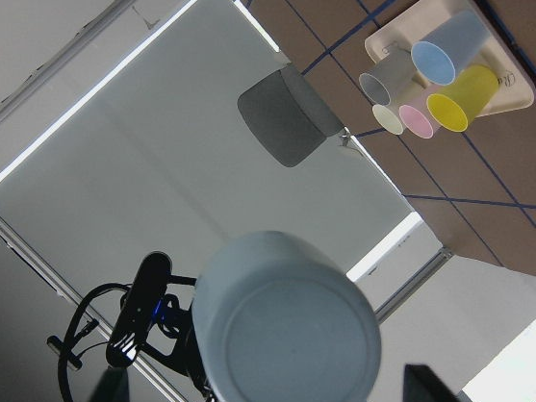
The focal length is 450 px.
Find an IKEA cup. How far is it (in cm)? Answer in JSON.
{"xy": [385, 81], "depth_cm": 78.8}
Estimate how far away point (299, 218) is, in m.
2.315
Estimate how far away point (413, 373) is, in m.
0.138
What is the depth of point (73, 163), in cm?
212.9
